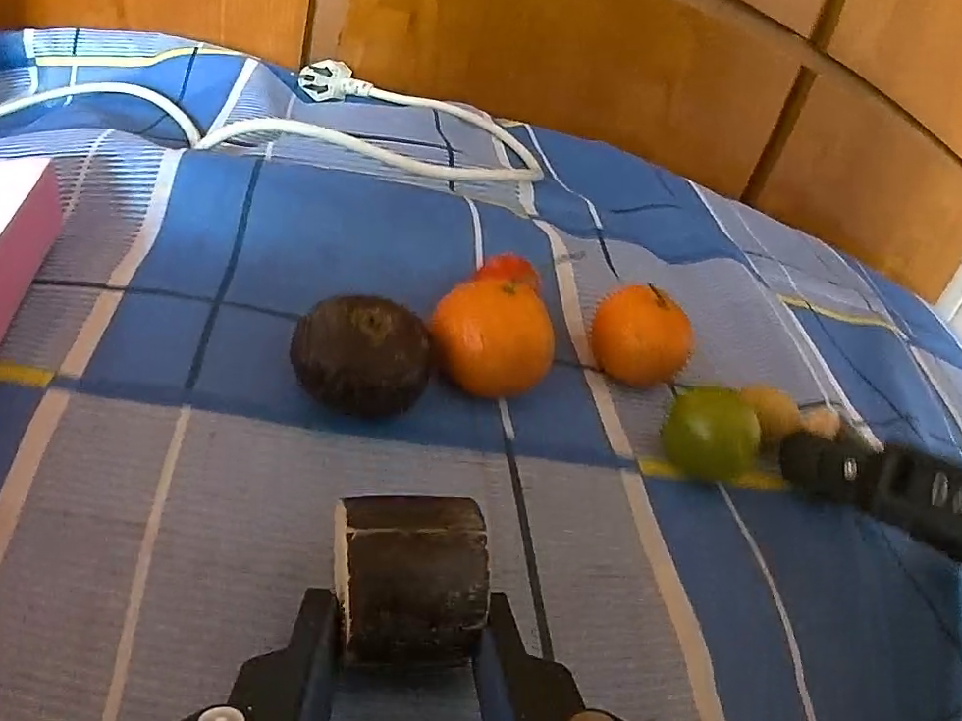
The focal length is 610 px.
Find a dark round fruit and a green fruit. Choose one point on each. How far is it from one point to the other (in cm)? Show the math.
Dark round fruit: pixel (361, 354), depth ≈ 15.9 cm
Green fruit: pixel (713, 433), depth ≈ 17.1 cm
Gap in the image plane ≈ 11.0 cm
Depth gap = 17.1 − 15.9 = 1.2 cm
Straight-line distance = √(gap in the image plane² + depth gap²) = √(11.0² + 1.2²) = 11.1 cm
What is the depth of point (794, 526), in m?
0.178
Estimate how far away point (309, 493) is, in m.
0.147
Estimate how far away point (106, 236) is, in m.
0.201
